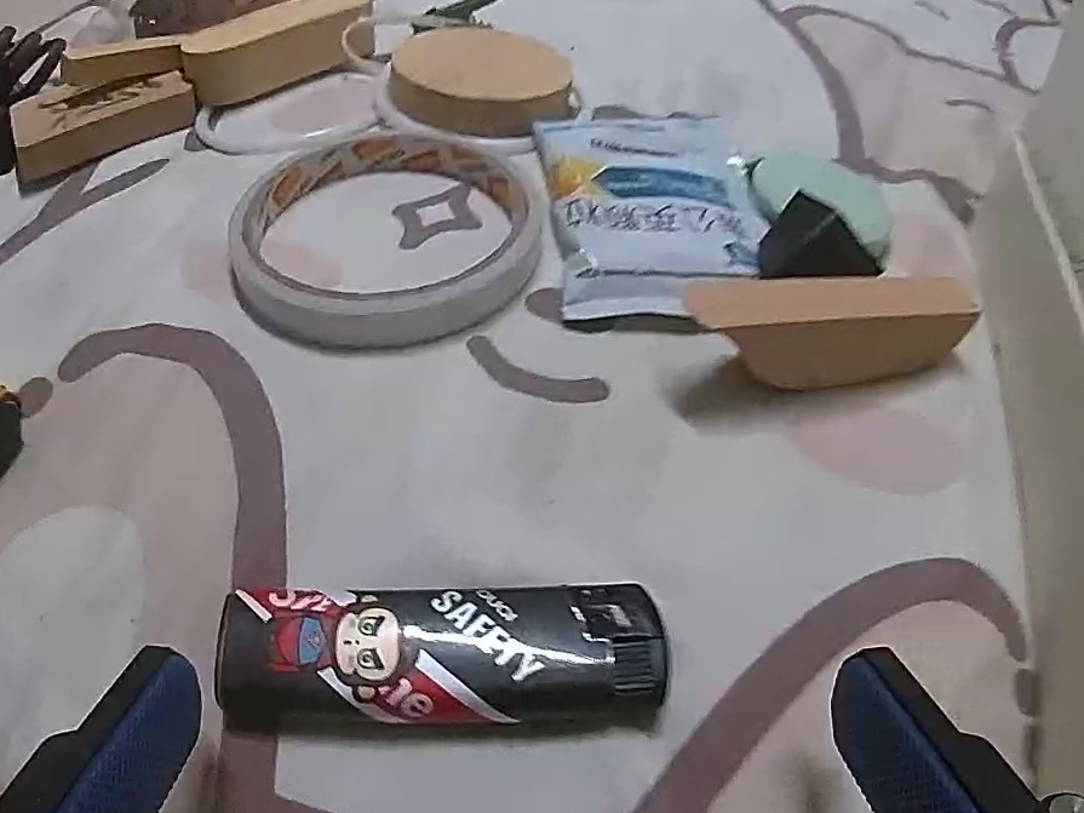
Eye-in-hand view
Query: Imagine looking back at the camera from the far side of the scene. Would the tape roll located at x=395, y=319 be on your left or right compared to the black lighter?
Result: right
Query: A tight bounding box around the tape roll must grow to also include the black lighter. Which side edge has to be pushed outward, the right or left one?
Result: right
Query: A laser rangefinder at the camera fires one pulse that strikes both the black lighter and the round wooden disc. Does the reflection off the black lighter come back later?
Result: no
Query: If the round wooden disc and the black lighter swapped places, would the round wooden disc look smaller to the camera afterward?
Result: no
